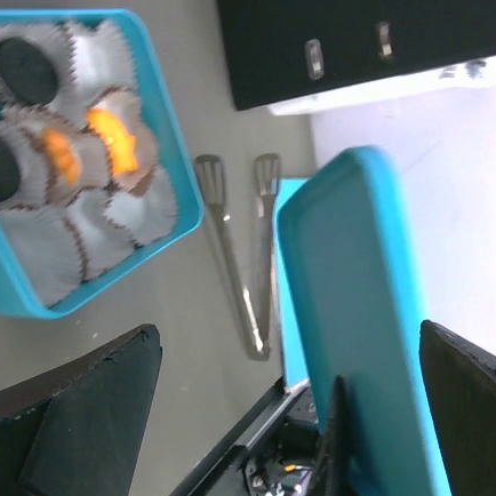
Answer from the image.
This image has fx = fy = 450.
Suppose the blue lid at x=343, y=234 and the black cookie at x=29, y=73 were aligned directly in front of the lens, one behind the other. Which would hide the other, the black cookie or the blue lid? The blue lid
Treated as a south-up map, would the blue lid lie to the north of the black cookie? Yes
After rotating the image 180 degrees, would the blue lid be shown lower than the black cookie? No
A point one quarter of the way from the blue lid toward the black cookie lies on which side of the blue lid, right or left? Left
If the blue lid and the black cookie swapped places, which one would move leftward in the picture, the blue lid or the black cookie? The blue lid
